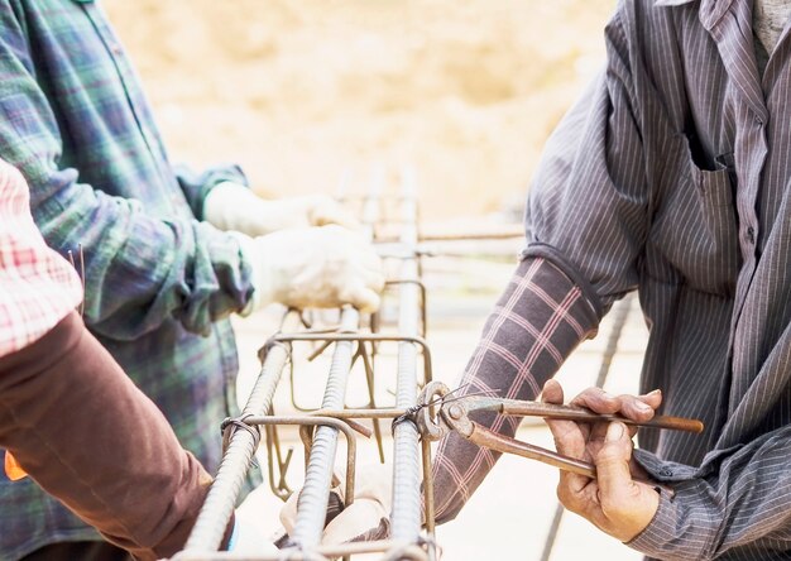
the metal pliers seen at (x=460, y=422) size along longest axis:
0.25 m
nearer item, the plaid patterned sleeve seen at (x=512, y=367) vs the metal pliers seen at (x=460, y=422):
The metal pliers
